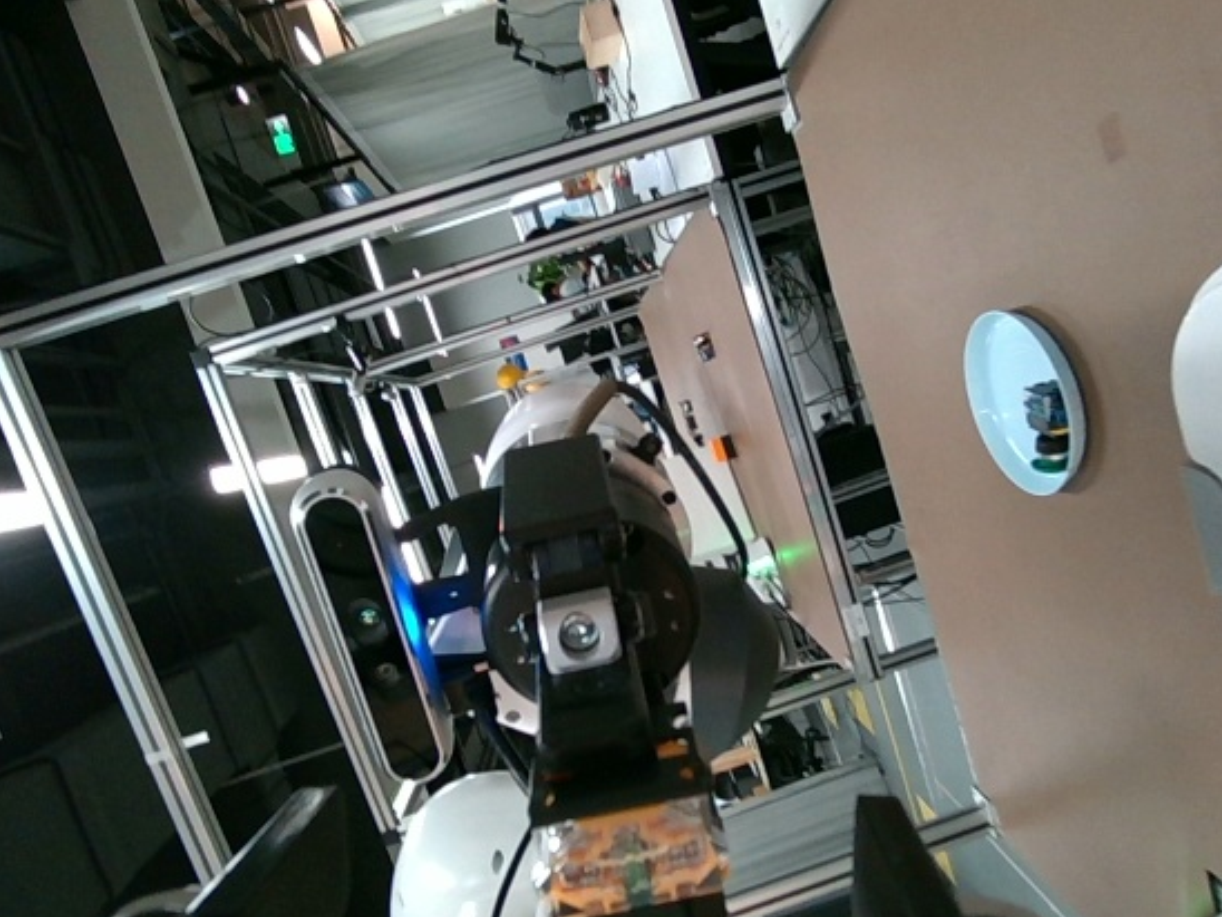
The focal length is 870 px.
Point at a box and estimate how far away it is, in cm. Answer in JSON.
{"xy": [600, 36], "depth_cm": 251.7}
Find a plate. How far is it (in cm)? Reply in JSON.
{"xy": [1011, 351], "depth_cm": 81.8}
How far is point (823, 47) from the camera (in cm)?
105.5
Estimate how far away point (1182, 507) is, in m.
0.67
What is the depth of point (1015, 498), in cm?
94.3
